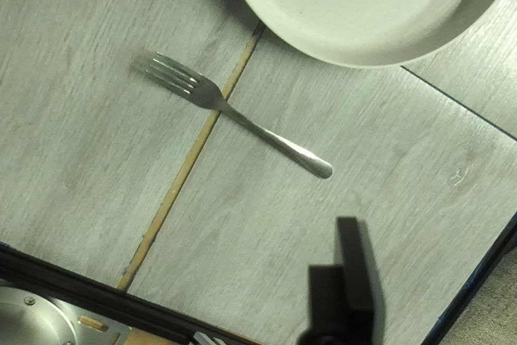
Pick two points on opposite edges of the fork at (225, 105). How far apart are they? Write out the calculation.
Actual size ≈ 17.8 cm
Edge pixels: (150, 61), (333, 168)
Apparent size = √((333 - 150)² + (168 - 61)²) = 212 px
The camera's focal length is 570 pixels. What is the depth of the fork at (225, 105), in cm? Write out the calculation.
Distance = focal length · actual size / apparent size = 570 · 17.8 / 212 = 47.9 cm
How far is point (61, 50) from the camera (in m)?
0.430
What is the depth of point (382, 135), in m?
0.508
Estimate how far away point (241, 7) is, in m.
0.443
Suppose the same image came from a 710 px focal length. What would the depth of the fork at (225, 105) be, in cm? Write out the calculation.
Distance = focal length · actual size / apparent size = 710 · 17.8 / 212 = 59.6 cm
